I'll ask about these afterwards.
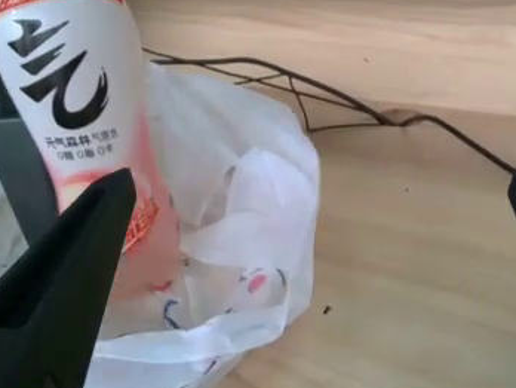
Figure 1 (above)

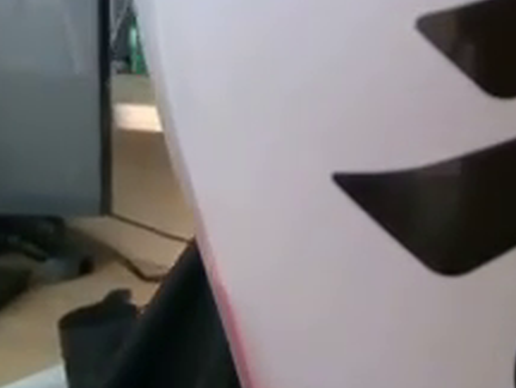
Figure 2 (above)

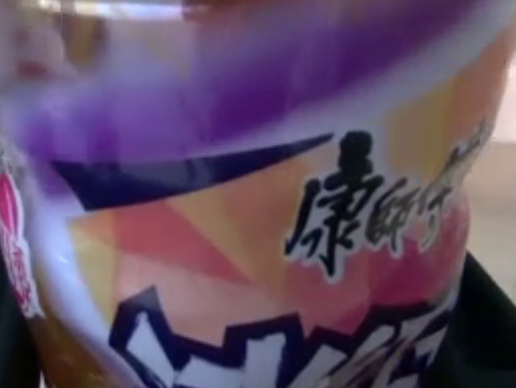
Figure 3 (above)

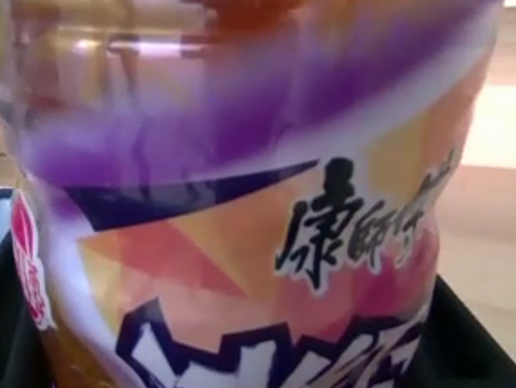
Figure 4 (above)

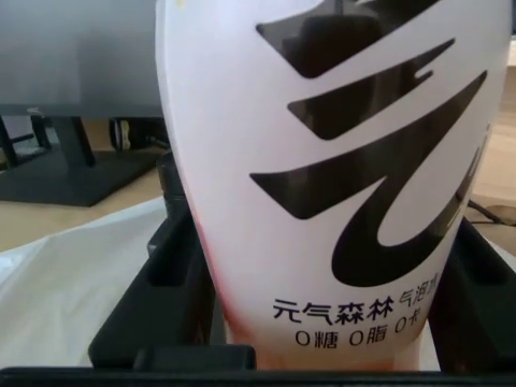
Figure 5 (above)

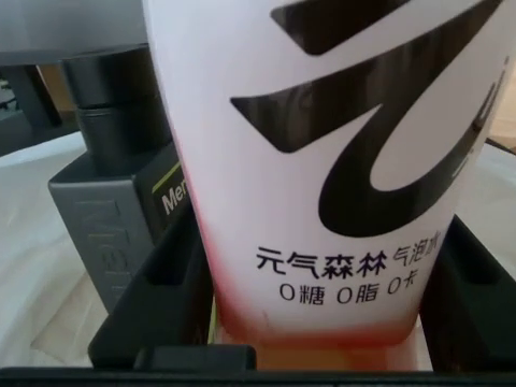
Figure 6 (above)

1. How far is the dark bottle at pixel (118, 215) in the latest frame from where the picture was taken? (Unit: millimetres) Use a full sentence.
Judging by eye, the dark bottle at pixel (118, 215) in the latest frame is 122 millimetres from the camera.
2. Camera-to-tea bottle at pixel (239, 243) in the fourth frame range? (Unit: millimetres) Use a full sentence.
The camera's distance to the tea bottle at pixel (239, 243) in the fourth frame comes out to 64 millimetres.
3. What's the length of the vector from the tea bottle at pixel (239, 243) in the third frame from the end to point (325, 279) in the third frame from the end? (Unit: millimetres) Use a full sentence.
distance from the tea bottle at pixel (239, 243) in the third frame from the end to point (325, 279) in the third frame from the end is roughly 11 millimetres
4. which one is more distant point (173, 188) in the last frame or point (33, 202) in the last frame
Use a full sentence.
Measured from the camera, the farther of point (173, 188) in the last frame and point (33, 202) in the last frame is point (33, 202) in the last frame.
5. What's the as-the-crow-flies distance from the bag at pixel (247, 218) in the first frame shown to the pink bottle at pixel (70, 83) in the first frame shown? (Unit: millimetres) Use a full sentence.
Measured in 3D, the distance from the bag at pixel (247, 218) in the first frame shown to the pink bottle at pixel (70, 83) in the first frame shown is 121 millimetres.
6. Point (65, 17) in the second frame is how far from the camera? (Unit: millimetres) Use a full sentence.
The distance from the camera to point (65, 17) in the second frame is 585 millimetres.
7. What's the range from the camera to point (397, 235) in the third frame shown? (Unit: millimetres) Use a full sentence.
The depth of point (397, 235) in the third frame shown is 72 millimetres.
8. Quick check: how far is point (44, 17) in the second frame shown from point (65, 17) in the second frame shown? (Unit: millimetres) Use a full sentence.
The segment joining point (44, 17) in the second frame shown and point (65, 17) in the second frame shown has a length of 16 millimetres.
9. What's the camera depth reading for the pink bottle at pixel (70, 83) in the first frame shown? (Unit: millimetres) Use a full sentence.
Looking through the camera, the pink bottle at pixel (70, 83) in the first frame shown is about 224 millimetres away.
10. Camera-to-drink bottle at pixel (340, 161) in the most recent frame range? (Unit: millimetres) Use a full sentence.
The range from the camera to the drink bottle at pixel (340, 161) in the most recent frame is 56 millimetres.
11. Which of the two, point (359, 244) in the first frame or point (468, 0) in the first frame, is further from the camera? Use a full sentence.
Between point (468, 0) in the first frame and point (359, 244) in the first frame, the one that lies farther from the camera is point (468, 0) in the first frame.
